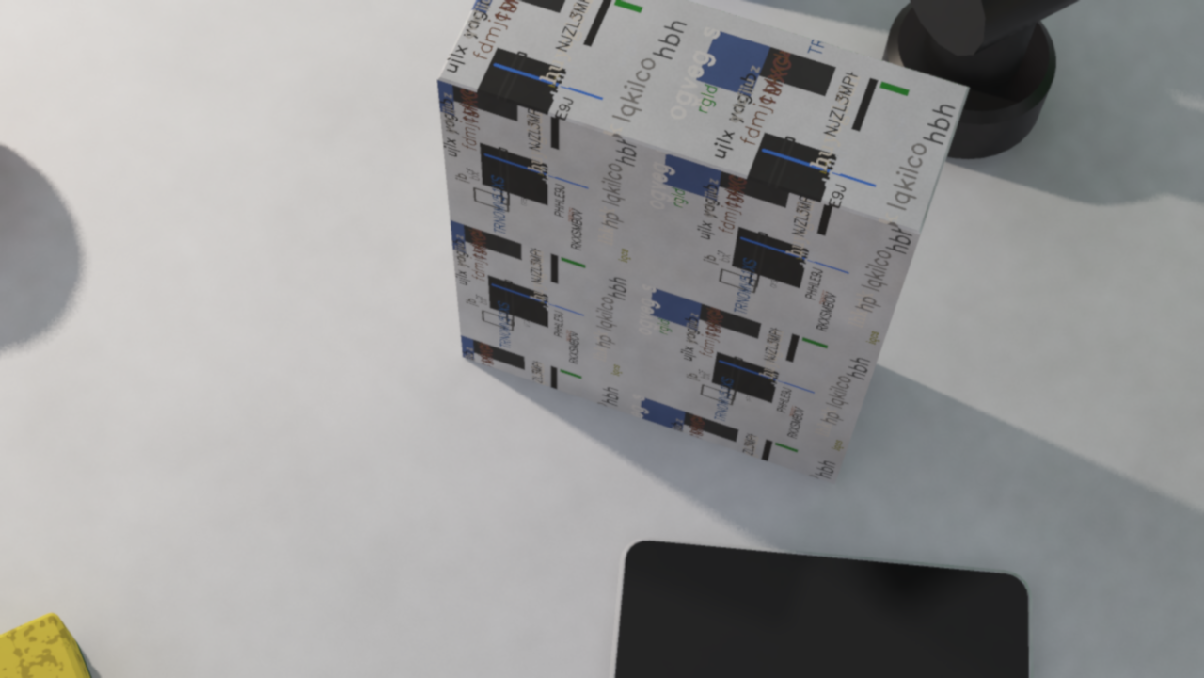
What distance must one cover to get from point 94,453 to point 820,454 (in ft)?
0.941

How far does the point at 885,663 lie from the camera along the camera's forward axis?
2.345 feet

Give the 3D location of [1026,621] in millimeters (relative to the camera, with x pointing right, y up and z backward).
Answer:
(162, -107, -724)

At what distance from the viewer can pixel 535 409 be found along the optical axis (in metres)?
0.768

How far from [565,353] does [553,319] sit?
2.5 centimetres

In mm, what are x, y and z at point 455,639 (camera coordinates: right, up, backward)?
(-56, -114, -723)

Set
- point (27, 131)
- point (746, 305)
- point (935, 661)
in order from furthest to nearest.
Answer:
point (27, 131) > point (935, 661) > point (746, 305)

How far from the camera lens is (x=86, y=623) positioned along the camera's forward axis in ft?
2.371

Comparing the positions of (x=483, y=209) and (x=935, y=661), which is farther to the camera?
(x=935, y=661)

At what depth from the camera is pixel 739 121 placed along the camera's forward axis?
0.597 m

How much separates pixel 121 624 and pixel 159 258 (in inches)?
6.29

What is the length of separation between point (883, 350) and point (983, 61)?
0.414ft

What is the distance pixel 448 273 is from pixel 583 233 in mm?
154

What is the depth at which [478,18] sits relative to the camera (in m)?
0.612

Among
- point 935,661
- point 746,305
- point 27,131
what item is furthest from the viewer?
point 27,131

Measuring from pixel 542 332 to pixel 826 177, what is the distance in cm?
17.7

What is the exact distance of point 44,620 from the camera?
68.7 cm

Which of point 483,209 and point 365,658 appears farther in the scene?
point 365,658

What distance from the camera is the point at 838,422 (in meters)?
0.708

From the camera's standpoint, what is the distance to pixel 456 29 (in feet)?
2.797

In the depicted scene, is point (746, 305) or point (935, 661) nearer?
point (746, 305)

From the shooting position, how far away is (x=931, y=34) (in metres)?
0.775

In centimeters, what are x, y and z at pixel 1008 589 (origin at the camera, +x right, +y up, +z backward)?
(15.6, -9.6, -72.9)
